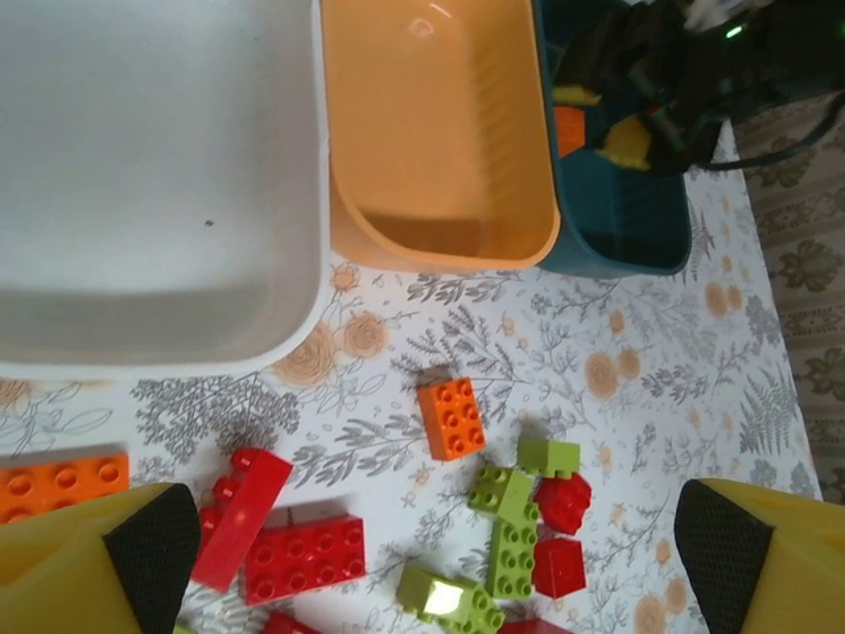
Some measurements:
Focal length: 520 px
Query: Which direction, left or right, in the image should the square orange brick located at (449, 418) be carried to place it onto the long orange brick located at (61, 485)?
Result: left
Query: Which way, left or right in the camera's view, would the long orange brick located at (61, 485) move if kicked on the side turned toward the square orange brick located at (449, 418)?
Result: left
